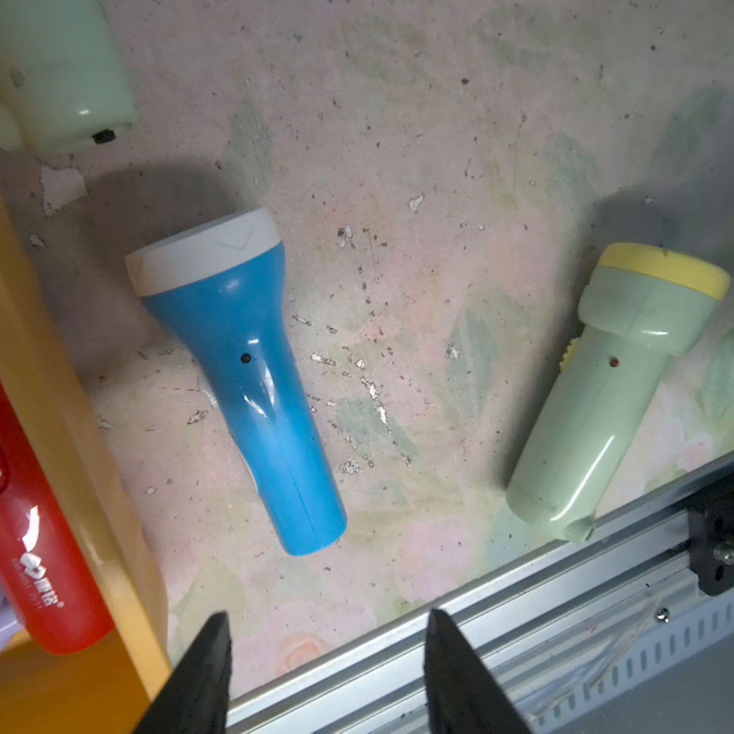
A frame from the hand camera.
Horizontally in the frame, is the hand to the right or left of the blue flashlight near (207, 278)? Answer: Right
Does pushing the gripper 6 inches ahead make its fingertips undershoot the pale green flashlight near (652, 297)? Yes or no? Answer: No
To avoid the blue flashlight near (207, 278), does the gripper need to move down or up in the image? Answer: Down
To bring the pale green flashlight near (652, 297) to the blue flashlight near (207, 278), is the motion to the right or to the left in the image? Answer: Left
Based on this camera view, which vertical direction (up or down) moves the gripper away from the pale green flashlight near (652, 297)? Answer: Down
